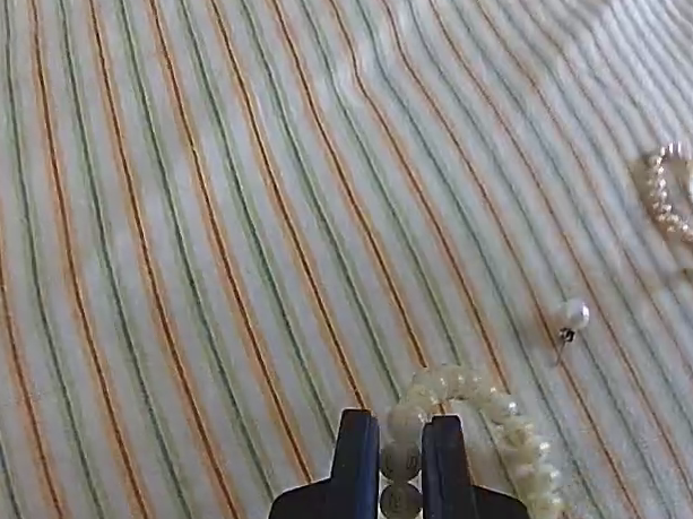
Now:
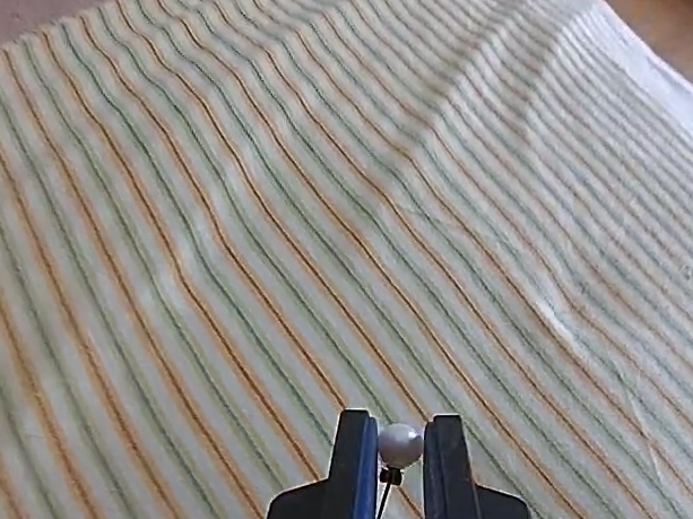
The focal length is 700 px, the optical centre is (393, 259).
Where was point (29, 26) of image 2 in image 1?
out of view
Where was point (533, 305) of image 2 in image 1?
[684, 183]
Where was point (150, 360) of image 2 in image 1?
[316, 141]
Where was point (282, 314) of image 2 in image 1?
[452, 129]
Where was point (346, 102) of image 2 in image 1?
out of view
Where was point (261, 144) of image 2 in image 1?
out of view
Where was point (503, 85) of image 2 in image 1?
out of view
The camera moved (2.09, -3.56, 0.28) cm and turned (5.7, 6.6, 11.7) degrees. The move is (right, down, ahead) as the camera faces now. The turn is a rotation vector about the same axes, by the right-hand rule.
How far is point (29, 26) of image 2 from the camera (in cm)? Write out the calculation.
Match in image 1: out of view, so can't triangulate
Estimated depth ≈ 26.7 cm
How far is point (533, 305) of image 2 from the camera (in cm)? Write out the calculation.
Match in image 1: (684, 183)
Lens distortion: too large to triangulate
Estimated depth ≈ 23.1 cm
